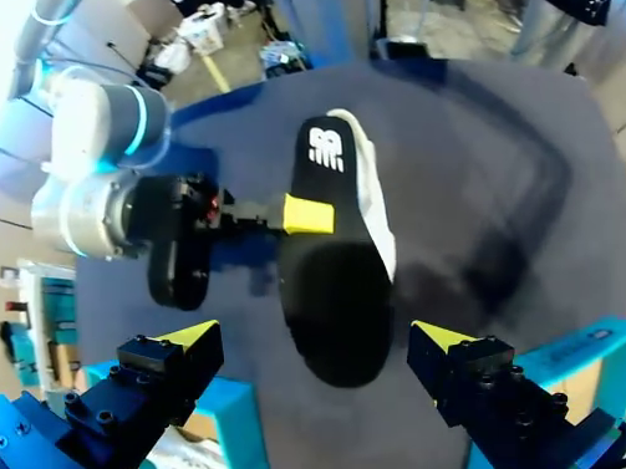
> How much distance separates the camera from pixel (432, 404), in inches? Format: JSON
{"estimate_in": 14}
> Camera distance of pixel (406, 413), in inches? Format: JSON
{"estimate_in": 14}
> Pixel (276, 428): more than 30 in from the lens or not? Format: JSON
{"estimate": false}
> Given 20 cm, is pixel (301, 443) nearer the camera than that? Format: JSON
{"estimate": false}
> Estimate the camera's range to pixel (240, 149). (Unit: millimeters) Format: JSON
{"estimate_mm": 510}
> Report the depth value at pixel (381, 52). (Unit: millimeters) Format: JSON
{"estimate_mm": 994}
